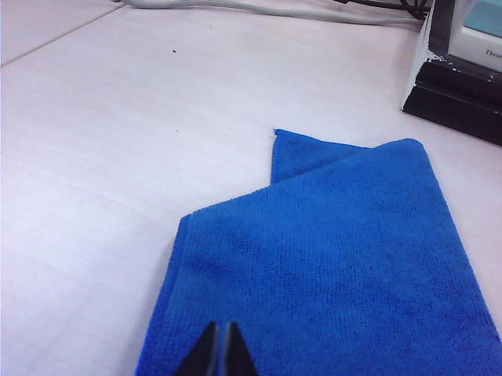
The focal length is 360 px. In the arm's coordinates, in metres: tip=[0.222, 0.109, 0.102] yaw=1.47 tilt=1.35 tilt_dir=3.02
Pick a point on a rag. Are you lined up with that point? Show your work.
Rag: at (337, 259)
Going straight down, the gripper lands: below the image
Gap right in the image ≈ 0.059 m
Gap up in the image ≈ 0.068 m
Image right, in the arm's axes = (cos(yaw), sin(yaw)) = (cos(1.47), sin(1.47)) = (0.101, 0.995)
Image up, in the arm's axes = (-sin(yaw), cos(yaw)) = (-0.995, 0.101)
Move = gap right × image right + gap up × image up = 0.059 × (0.101, 0.995) + 0.068 × (-0.995, 0.101) = (-0.062, 0.066) m
Target = tip + move = (0.222, 0.109) + (-0.062, 0.066) = (0.160, 0.175) m
Length of the move = √((-0.062)² + 0.066²) = 0.091 m
Lined up (within 0.02 m)? 0.091 ≥ 0.02, so no
